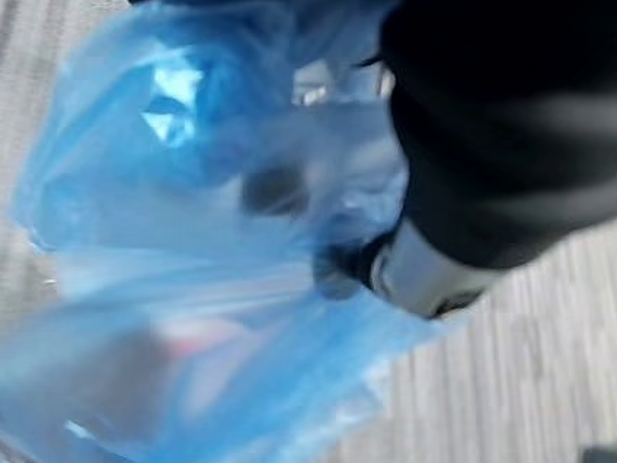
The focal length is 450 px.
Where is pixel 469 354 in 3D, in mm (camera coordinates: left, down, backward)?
(-378, 289, -1047)

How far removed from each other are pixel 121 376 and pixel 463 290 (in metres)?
0.109

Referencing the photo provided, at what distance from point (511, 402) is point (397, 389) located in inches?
16.67

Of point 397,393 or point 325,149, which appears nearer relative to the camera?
point 325,149

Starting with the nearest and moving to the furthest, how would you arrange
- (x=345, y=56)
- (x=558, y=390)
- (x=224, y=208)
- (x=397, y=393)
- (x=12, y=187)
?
1. (x=345, y=56)
2. (x=224, y=208)
3. (x=12, y=187)
4. (x=397, y=393)
5. (x=558, y=390)

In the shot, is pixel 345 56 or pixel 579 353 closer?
pixel 345 56

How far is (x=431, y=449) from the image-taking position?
91.9cm

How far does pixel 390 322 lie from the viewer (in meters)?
0.114

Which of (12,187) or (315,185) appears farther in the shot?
(12,187)

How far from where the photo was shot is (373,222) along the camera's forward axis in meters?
0.108

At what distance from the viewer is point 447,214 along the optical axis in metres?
0.058

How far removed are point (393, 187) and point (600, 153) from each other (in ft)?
0.213

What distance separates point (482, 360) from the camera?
1075mm

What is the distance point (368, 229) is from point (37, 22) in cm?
67.4

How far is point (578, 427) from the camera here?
1.310 m

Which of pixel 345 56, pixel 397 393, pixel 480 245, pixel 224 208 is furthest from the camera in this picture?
pixel 397 393

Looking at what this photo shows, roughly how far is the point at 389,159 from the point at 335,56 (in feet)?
0.088

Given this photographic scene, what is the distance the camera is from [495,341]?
3.689 feet

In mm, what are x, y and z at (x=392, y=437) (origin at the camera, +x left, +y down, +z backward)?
(-159, 389, -860)

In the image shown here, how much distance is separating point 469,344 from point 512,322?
217mm

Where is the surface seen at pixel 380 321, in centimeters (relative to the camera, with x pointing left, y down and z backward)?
(-1.8, 2.2, -11.1)

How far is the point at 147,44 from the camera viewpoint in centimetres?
9.5

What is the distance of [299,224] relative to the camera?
0.355ft
